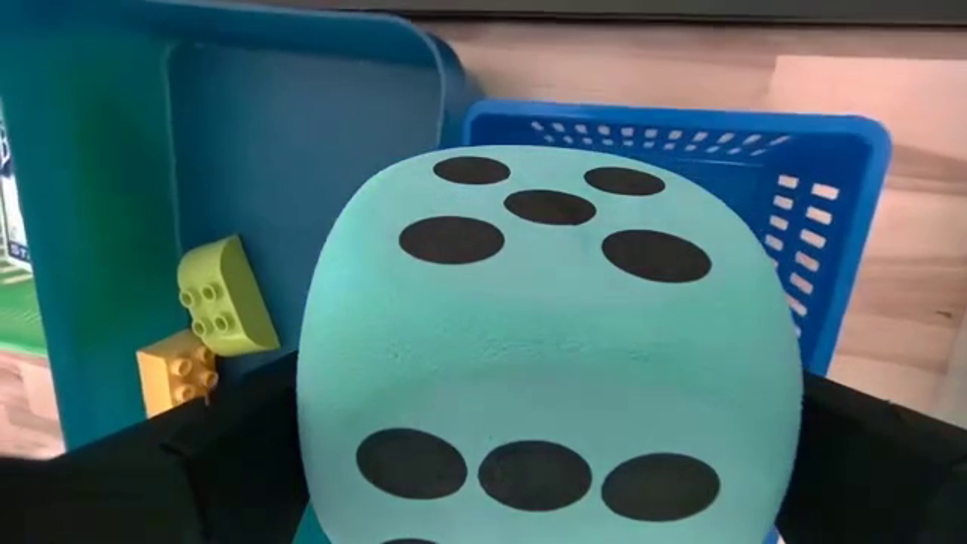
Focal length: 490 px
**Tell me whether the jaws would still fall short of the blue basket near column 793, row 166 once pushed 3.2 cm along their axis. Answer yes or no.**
yes

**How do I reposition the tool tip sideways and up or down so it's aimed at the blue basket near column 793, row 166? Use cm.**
right by 8.8, up by 3.3

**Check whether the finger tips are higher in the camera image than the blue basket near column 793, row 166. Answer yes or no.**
no

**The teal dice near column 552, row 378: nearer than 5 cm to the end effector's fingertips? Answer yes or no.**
yes

